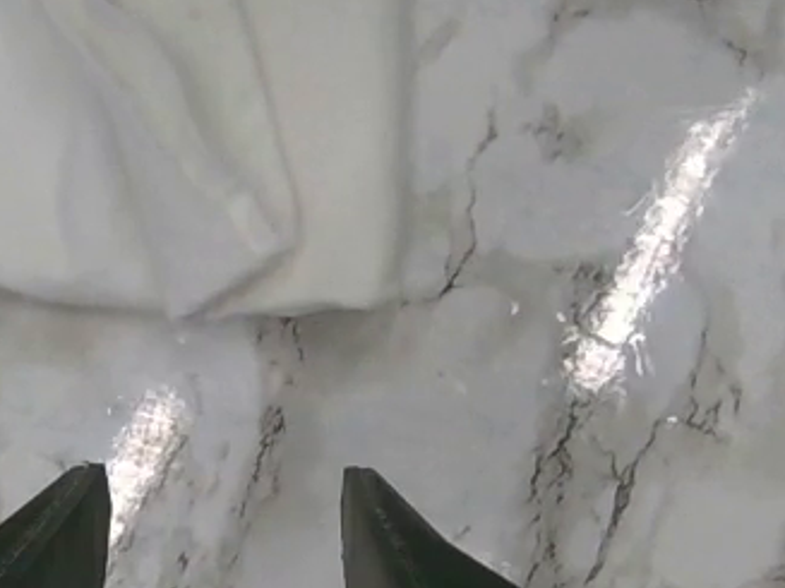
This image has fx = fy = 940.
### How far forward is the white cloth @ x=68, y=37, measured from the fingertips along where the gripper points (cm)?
Around 15.9 cm forward.

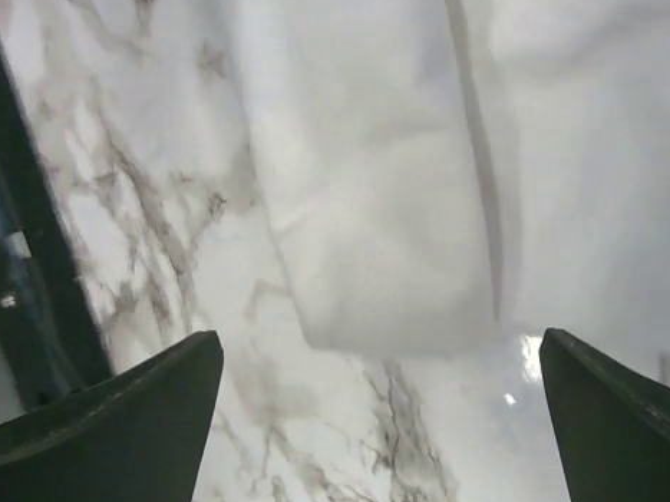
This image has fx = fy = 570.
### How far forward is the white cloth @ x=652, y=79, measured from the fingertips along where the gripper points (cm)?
Around 5.2 cm forward.

